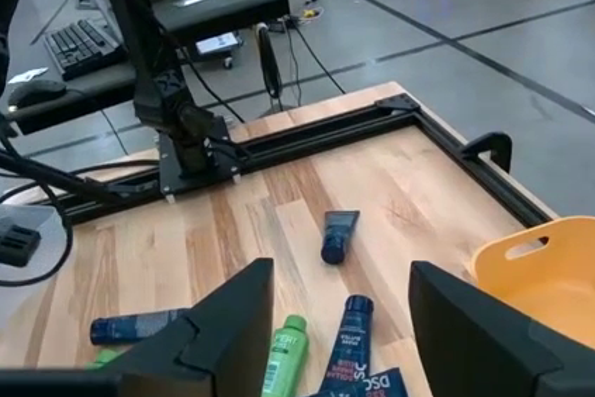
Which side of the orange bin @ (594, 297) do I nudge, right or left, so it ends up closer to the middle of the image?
right

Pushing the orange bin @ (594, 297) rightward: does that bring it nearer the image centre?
no

